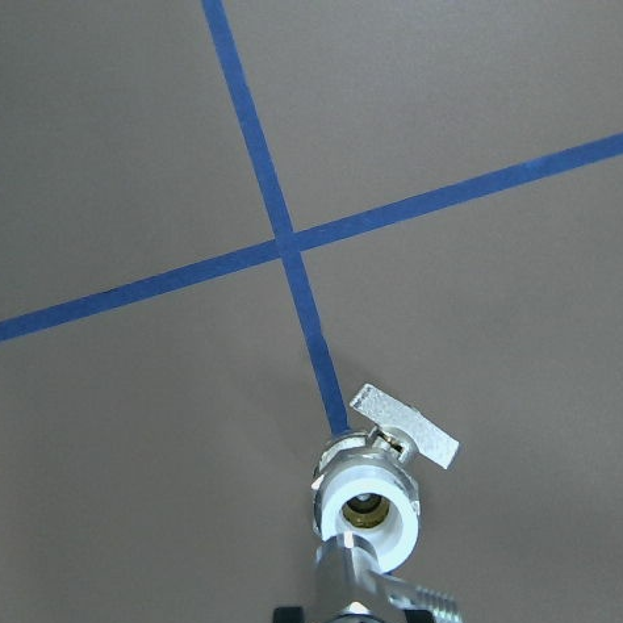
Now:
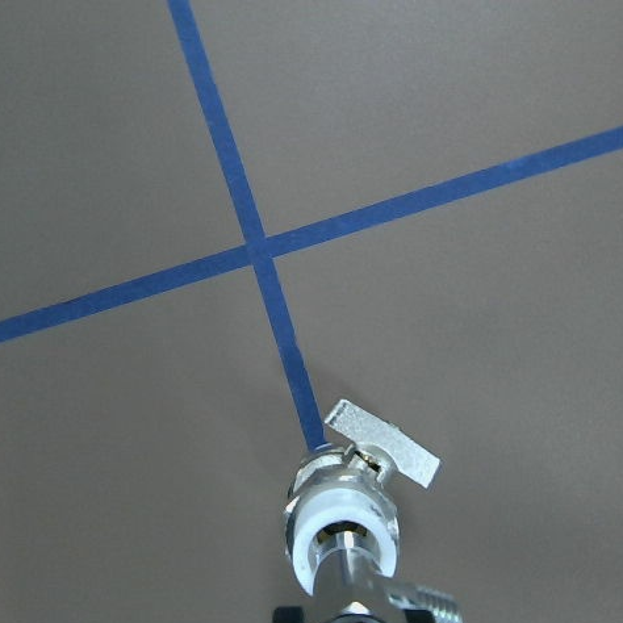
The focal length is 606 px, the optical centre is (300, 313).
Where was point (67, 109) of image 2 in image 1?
[108, 110]
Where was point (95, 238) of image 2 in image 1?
[133, 232]
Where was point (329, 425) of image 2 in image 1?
[353, 408]
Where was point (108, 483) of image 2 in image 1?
[142, 463]
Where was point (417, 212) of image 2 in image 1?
[439, 209]
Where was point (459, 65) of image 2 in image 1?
[480, 69]
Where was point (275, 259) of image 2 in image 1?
[303, 253]
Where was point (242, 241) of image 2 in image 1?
[272, 235]
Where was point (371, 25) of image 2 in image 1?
[396, 31]
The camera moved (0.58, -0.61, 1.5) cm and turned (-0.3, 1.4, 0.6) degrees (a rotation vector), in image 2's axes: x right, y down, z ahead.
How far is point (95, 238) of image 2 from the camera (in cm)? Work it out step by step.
In image 1: (133, 232)
Lens distortion: small
Without the rotation = (133, 232) rotated by (0.3, -1.4, -0.6) degrees = (116, 230)
Shift in x = 116 - 95 = 21 px
Pixels from centre = 116 - 300 = -184 px
Depth = (focal length * move right - pixels from centre * move ahead) / shift = (606 * 0.58 - (-184) * 1.5) / 21 = (351.48 - (-276)) / 21 = 627.48 / 21 = 29.9 cm
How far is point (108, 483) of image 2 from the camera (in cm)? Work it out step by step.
In image 1: (142, 463)
Lens distortion: small
Without the rotation = (142, 463) rotated by (0.3, -1.4, -0.6) degrees = (128, 462)
Shift in y = 462 - 483 = -21 px
Pixels from centre = 462 - 313 = 149 px
Depth = (focal length * move down - pixels from centre * move ahead) / shift = (606 * (-0.61) - 149 * 1.5) / (-21) = (-369.66 - 223.5) / (-21) = -593.16 / (-21) = 28.2 cm
